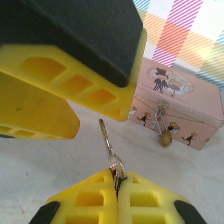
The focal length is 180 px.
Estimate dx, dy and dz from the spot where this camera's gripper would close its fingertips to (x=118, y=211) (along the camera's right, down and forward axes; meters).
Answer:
(0.000, -0.003, -0.034)

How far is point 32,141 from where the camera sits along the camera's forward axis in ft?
1.04

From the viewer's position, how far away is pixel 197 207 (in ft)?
0.95

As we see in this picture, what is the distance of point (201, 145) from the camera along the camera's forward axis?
1.263ft

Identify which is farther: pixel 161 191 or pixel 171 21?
pixel 171 21

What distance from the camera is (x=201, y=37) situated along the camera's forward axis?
539 mm

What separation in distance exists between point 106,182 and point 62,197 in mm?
20

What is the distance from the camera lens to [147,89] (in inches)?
14.61

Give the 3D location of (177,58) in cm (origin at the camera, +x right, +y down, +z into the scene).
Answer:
(22.0, -17.9, 61.0)

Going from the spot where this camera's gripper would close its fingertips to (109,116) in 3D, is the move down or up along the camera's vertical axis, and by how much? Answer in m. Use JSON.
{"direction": "up", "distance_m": 0.033}

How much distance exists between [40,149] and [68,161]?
0.173 feet

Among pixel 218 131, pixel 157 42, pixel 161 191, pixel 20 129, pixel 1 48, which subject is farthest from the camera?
pixel 157 42

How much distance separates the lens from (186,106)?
0.35m

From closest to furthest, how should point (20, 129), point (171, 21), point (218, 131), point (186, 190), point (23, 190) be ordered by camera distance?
point (20, 129), point (23, 190), point (186, 190), point (218, 131), point (171, 21)

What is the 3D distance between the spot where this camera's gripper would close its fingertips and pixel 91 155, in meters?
0.23

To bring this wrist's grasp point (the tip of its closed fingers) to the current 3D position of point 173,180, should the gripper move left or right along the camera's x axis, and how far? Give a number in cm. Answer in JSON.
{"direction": "right", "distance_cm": 10.6}

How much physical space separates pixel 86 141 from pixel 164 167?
0.15m

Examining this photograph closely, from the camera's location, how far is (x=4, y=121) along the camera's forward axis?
8.8cm

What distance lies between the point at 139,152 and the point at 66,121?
0.849 feet

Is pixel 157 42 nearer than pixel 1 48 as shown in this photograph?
No

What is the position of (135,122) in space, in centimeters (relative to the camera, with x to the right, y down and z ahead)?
(5.5, 2.4, 41.7)

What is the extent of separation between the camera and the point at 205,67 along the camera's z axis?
55.3cm

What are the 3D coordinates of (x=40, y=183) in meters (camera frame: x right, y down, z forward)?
(-0.104, 0.103, 0.263)

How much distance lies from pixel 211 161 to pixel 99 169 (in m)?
0.24

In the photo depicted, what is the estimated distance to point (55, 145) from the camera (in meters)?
0.32

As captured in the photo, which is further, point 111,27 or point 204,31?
point 204,31

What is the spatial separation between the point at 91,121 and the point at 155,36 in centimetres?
43.5
